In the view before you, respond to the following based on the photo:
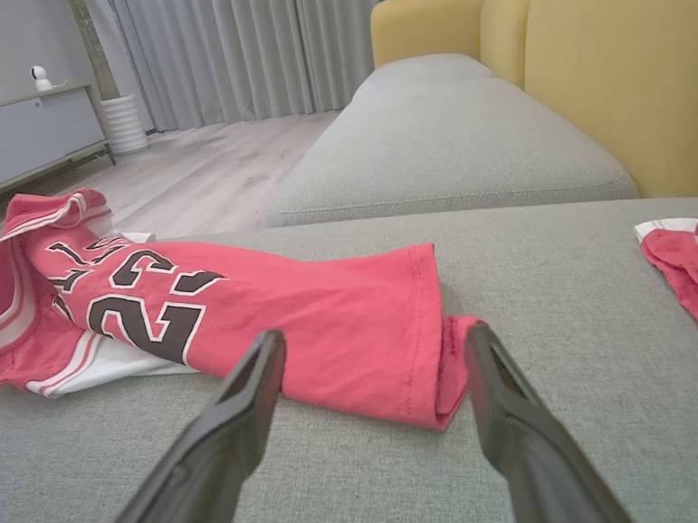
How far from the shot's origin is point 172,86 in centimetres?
392.3

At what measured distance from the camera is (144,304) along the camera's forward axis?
280 mm

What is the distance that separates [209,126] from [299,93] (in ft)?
2.843

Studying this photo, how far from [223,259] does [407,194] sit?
35.9cm

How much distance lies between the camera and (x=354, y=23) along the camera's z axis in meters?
3.510

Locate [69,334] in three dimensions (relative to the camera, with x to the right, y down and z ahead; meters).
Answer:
(-0.190, 0.050, 0.302)

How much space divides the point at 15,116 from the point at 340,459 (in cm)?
280.2

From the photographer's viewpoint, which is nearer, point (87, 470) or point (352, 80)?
point (87, 470)

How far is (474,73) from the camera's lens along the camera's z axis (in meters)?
1.605

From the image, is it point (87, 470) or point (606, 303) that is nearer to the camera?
point (87, 470)

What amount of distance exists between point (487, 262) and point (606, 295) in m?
0.086

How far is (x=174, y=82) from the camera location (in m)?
3.909

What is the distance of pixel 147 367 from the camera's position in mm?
268

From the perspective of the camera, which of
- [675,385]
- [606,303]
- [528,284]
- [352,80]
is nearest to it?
[675,385]

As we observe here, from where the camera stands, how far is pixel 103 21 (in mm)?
3571

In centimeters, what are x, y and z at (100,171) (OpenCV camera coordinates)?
(-157.7, -56.9, 292.5)

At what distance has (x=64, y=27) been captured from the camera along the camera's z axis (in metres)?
3.132

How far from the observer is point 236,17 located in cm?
362.2

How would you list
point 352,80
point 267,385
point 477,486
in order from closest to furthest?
point 267,385 < point 477,486 < point 352,80

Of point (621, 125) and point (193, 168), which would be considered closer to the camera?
point (621, 125)

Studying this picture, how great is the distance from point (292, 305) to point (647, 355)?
0.198 metres

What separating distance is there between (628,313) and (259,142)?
295.8 centimetres

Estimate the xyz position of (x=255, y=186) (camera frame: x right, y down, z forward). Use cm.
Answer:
(-41.9, -33.6, 206.5)
